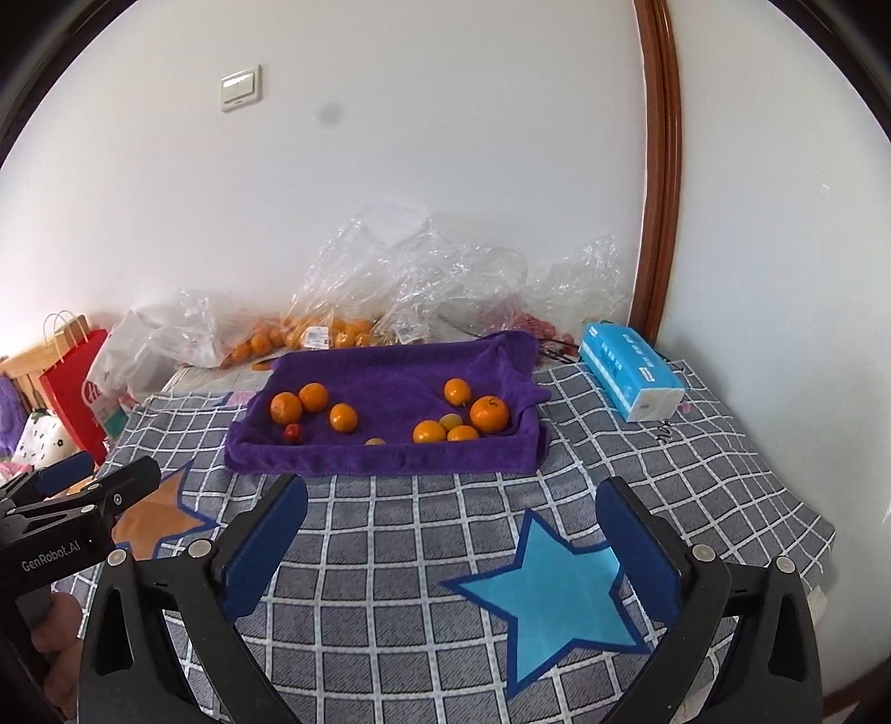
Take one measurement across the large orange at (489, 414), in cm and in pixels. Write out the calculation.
Physical size ≈ 4.3 cm
Edges: (476, 401), (503, 429)
Apparent size = √((503 − 476)² + (429 − 401)²) = 39 px
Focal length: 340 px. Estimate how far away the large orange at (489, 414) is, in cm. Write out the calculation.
Depth = focal length × physical size ÷ apparent size = 340 × 4.3 ÷ 39 = 37.5 cm
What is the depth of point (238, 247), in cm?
53.8
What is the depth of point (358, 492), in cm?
32.1
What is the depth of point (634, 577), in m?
0.075
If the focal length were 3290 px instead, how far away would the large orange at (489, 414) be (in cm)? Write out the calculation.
Depth = focal length × physical size ÷ apparent size = 3290 × 4.3 ÷ 39 = 362.7 cm
